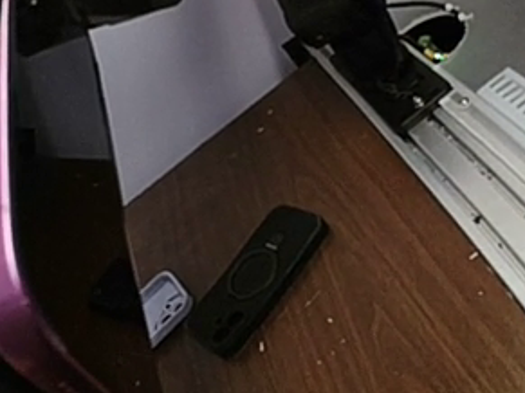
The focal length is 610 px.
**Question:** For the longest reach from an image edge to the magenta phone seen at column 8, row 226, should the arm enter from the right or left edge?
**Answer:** right

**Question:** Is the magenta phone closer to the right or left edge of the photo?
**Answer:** left

